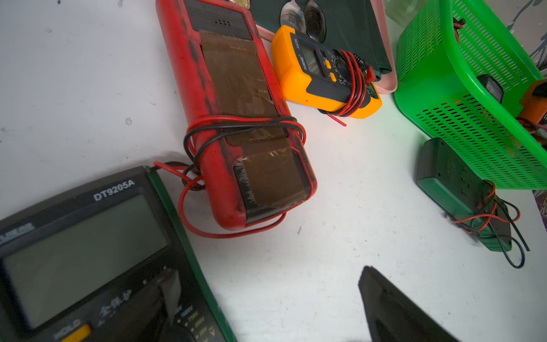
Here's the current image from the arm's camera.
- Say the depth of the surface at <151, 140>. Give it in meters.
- ~0.151 meters
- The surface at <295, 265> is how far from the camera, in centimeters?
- ~17.3 centimeters
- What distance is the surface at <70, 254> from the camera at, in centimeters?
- ~9.9 centimeters
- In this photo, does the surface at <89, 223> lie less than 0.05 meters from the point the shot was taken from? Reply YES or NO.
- NO
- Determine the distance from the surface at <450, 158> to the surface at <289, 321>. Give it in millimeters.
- ~309 millimeters
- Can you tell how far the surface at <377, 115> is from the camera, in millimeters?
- ~287 millimeters
